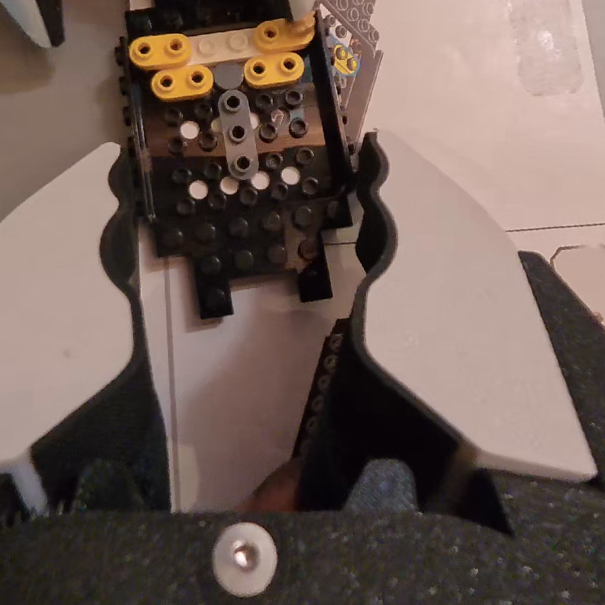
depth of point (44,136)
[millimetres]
approx. 136 millimetres
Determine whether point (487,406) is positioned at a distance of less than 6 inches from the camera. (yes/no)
yes
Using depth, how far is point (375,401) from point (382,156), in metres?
approx. 0.058 metres
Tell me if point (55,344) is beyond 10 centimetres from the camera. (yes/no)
no
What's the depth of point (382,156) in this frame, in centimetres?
approx. 11.3 centimetres
